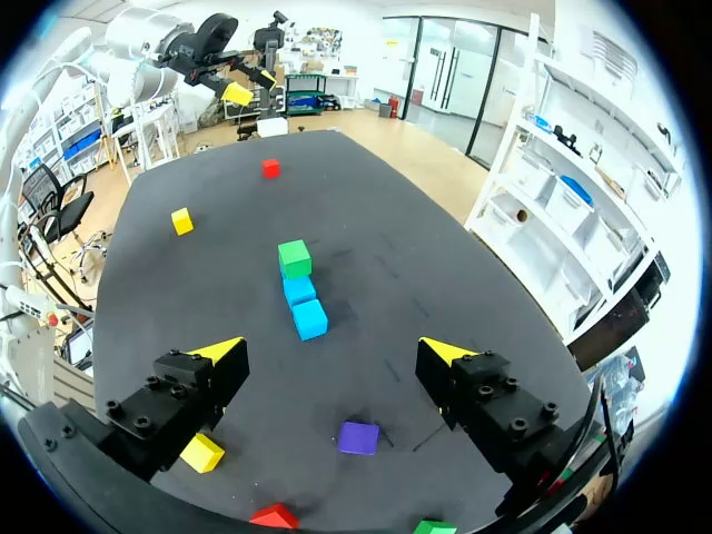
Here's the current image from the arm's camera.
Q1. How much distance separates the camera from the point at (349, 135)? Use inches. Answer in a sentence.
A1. It's 108.2 inches away.

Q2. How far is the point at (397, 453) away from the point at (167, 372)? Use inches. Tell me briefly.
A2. Around 8.8 inches, point to point.

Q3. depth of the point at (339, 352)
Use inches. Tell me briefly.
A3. 9.6 inches, roughly.

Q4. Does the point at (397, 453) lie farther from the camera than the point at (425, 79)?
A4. No

